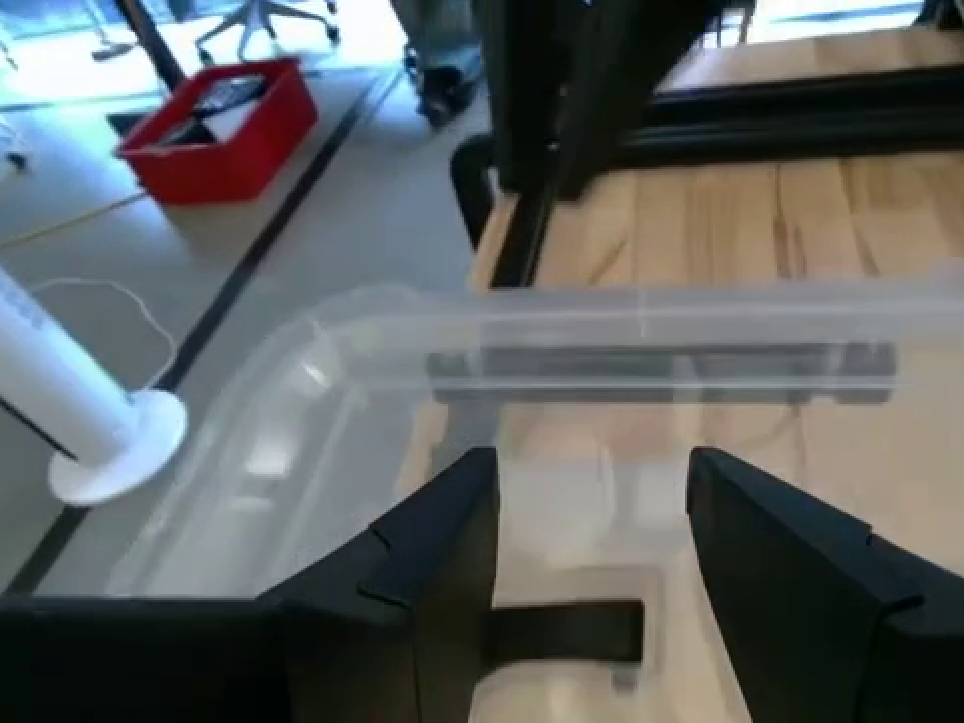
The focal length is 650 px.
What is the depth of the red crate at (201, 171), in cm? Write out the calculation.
True span ≈ 65.0 cm
Edge pixels: (153, 198), (298, 70)
Span in the image = √((298 − 153)² + (198 − 70)²) = 193 px
Distance from the camera = focal length × true span ÷ span in the image = 650 × 65.0 ÷ 193 = 218.9 cm
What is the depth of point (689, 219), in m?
0.418
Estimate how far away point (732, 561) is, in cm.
8.6
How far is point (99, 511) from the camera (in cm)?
132.1
